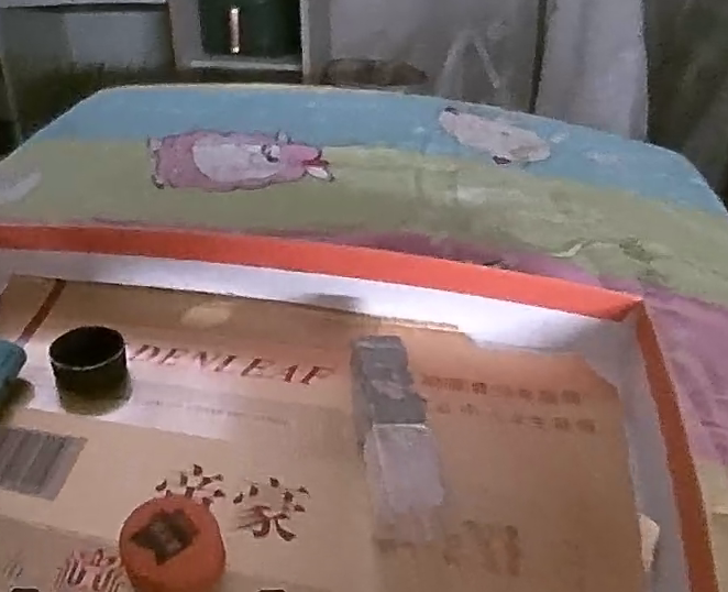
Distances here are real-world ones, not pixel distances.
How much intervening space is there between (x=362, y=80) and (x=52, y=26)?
0.909m

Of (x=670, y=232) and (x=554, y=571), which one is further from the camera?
(x=670, y=232)

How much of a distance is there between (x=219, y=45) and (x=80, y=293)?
1.523 metres

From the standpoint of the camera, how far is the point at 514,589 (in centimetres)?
18.9

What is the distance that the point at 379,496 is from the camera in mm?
196

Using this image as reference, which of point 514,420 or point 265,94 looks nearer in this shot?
point 514,420

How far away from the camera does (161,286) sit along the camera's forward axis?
0.294 metres

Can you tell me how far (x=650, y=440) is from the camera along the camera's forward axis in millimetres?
233

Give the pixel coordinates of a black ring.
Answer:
(89, 361)

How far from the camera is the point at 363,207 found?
38.7 cm

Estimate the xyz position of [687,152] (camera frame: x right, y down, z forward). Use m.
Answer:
(0.728, -0.336, 1.357)

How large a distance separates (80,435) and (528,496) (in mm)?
158

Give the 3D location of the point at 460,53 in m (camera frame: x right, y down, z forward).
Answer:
(0.210, -0.469, 1.264)

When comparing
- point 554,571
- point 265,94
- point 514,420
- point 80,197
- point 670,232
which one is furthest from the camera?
point 265,94

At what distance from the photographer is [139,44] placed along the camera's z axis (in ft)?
5.997

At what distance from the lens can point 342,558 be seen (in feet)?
0.629

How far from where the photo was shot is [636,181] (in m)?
0.483

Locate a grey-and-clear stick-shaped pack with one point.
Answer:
(396,438)

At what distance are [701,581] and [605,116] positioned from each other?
4.215 ft
